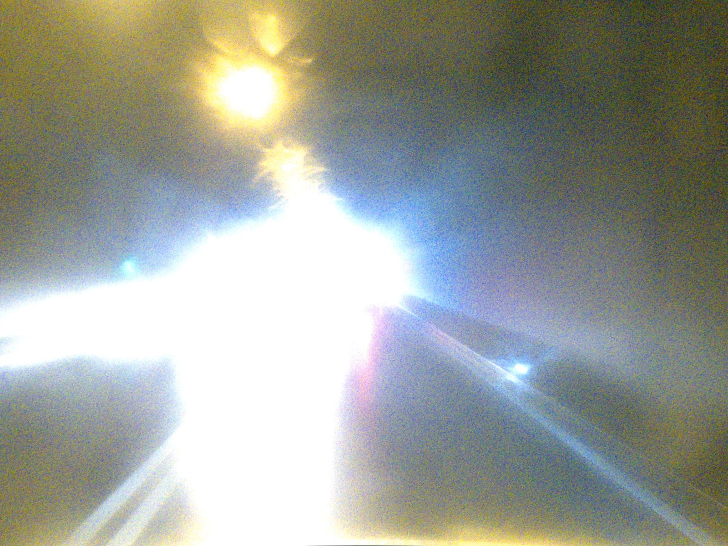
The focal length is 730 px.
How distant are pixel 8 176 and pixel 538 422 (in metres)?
11.8

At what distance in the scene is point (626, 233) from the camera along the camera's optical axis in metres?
10.0

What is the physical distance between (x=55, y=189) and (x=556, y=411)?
43.1 ft

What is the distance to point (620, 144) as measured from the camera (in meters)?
10.0

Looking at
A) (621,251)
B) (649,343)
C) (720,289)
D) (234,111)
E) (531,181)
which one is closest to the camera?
(720,289)

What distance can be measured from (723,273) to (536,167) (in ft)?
23.4

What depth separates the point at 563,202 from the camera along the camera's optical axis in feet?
41.4

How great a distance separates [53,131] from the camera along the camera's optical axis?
15585 millimetres

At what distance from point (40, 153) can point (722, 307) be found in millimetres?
13207

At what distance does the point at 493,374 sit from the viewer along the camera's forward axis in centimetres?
1025

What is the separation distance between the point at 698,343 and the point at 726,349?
595mm

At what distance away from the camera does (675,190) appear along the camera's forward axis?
856 centimetres

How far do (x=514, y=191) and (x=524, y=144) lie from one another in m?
1.84

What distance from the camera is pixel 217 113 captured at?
694 inches

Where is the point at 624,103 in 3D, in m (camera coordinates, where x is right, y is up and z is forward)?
(3.40, 2.10, 9.57)

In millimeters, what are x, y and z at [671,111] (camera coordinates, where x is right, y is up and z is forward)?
(3515, 1765, 8403)

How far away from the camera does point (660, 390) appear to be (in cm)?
801

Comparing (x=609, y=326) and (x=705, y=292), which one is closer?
(x=705, y=292)

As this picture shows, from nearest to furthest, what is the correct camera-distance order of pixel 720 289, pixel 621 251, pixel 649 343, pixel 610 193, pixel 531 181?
pixel 720 289, pixel 649 343, pixel 621 251, pixel 610 193, pixel 531 181

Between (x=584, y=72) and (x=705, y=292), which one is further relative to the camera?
(x=584, y=72)

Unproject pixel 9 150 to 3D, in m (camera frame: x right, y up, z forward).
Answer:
(-6.80, 2.24, 14.08)

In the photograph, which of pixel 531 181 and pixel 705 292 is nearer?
pixel 705 292

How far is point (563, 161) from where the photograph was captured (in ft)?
41.1
